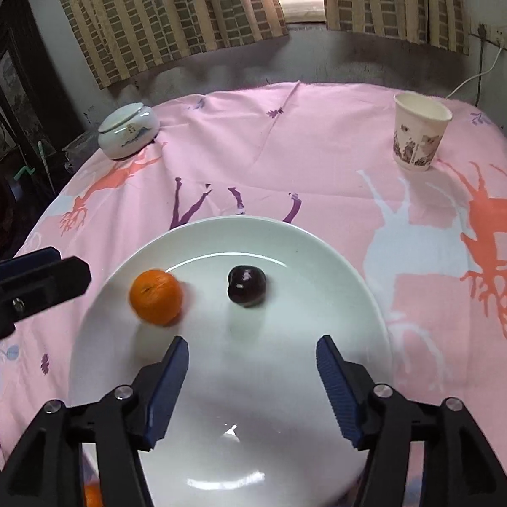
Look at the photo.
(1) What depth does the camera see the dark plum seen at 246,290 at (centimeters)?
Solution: 19.3
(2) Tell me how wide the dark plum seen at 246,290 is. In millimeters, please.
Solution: 28
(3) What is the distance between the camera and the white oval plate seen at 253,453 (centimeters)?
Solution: 14.9
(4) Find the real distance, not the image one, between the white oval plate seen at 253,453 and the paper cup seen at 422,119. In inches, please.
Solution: 13.3
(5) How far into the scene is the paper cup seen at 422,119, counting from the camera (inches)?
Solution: 7.5
